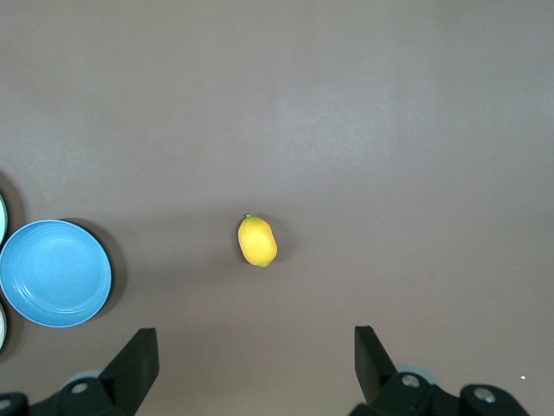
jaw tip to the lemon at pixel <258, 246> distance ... 38.2 centimetres
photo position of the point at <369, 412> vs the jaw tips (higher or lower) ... lower
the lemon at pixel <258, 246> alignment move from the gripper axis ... 1.9 centimetres left; 4.5 centimetres down
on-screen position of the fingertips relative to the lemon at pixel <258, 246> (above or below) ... below
